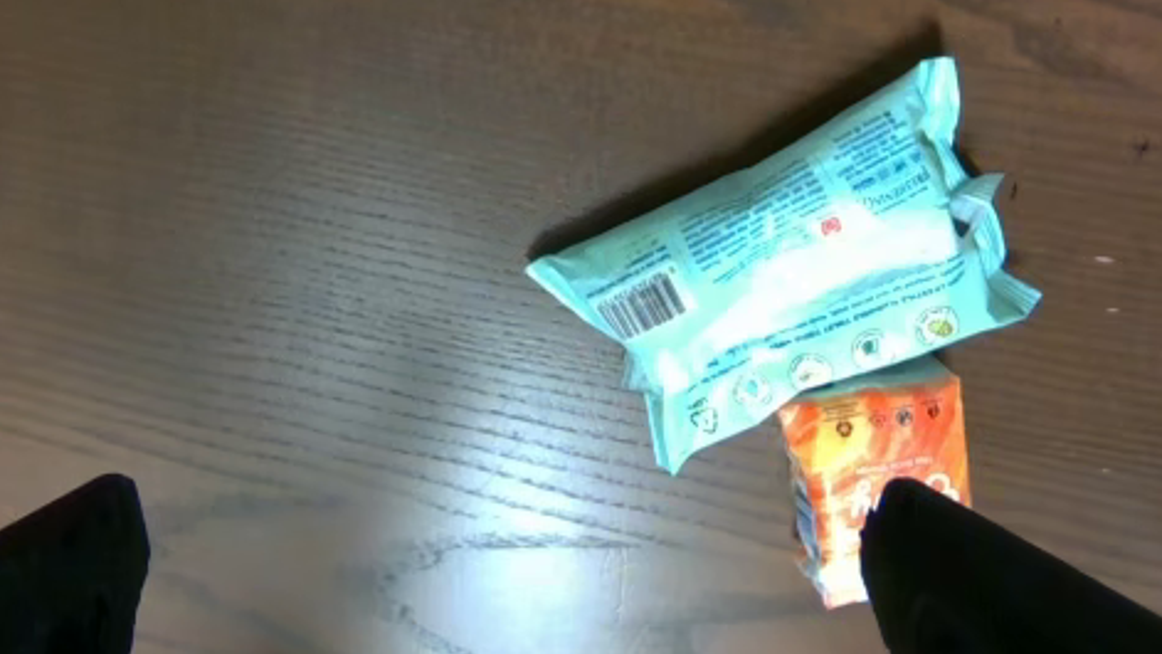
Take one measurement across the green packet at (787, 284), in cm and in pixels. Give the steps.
True size ≈ 12.2 cm
Edges: (627, 367), (1000, 175)
Size in the image = √((1000 − 627)² + (367 − 175)²) = 420 px
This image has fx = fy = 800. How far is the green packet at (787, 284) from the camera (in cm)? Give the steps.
Depth = focal length × true size ÷ size in the image = 800 × 12.2 ÷ 420 = 23.2 cm
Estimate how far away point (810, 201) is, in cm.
22.4
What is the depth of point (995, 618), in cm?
7.1
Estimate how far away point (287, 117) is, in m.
0.249
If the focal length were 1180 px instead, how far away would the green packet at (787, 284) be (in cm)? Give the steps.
Depth = focal length × true size ÷ size in the image = 1180 × 12.2 ÷ 420 = 34.3 cm
